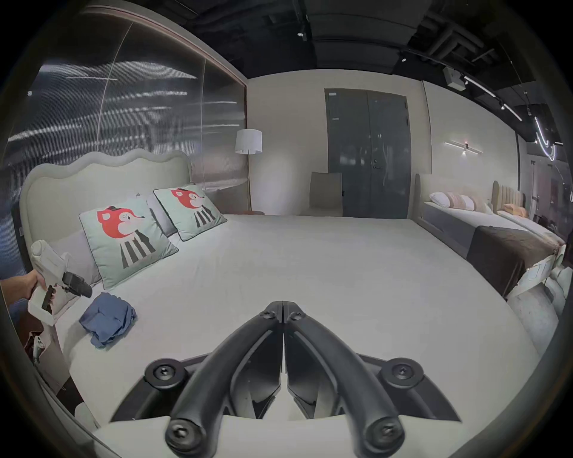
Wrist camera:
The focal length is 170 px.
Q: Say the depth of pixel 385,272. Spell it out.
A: Five hundred twenty-three millimetres.
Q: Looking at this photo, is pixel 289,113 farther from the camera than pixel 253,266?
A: Yes.
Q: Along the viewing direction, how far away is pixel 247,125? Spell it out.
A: Two thousand five hundred seventy-seven millimetres.
